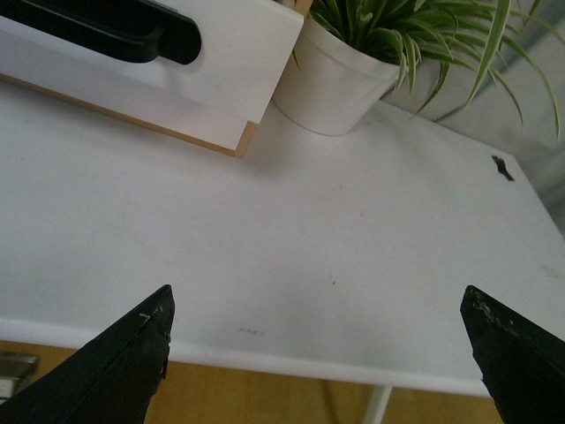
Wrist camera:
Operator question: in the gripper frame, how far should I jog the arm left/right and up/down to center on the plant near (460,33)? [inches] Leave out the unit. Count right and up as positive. (7.7, 2.0)
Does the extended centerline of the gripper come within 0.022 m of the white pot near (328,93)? No
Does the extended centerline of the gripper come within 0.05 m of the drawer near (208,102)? No
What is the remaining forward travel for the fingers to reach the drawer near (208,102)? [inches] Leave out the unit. 7.0
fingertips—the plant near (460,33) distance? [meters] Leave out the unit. 0.429
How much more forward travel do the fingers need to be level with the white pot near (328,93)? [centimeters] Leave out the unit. 37.8
